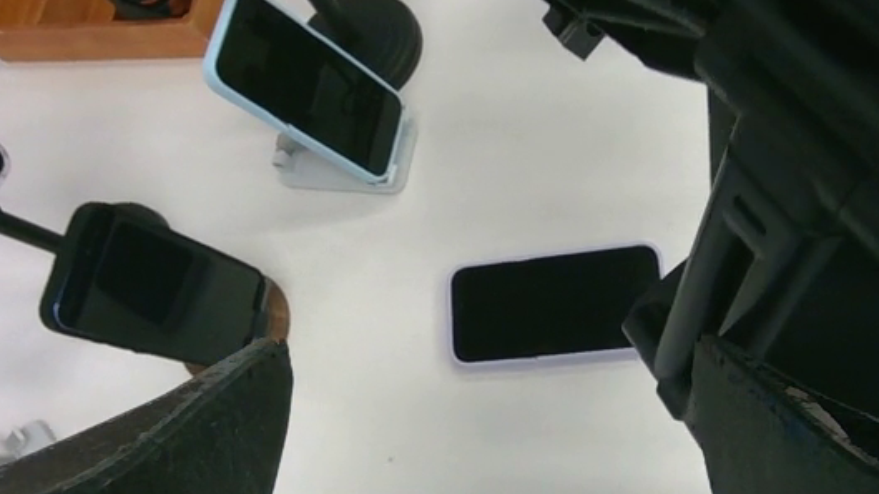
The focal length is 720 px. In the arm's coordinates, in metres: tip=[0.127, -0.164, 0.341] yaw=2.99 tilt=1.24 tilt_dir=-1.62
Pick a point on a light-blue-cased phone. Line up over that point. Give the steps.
Light-blue-cased phone: at (216, 83)
Going straight down, the gripper lands at: (639, 464)
Gap right in the picture ~ -0.222 m
Gap up in the picture ~ 0.215 m
Picture right, in the arm's axes = (cos(yaw), sin(yaw)) = (cos(2.99), sin(2.99)) = (-0.989, 0.151)
Picture up, in the arm's axes = (-sin(yaw), cos(yaw)) = (-0.151, -0.989)
Move = gap right * picture right + gap up * picture up = -0.222 * (-0.989, 0.151) + 0.215 * (-0.151, -0.989) = (0.187, -0.246) m
Target = tip + move = (0.127, -0.164) + (0.187, -0.246) = (0.314, -0.410) m
Distance to move = sqrt(0.187**2 + (-0.246)**2) = 0.309 m
Already lined up (within 0.02 m)? 0.309 >= 0.02, so no
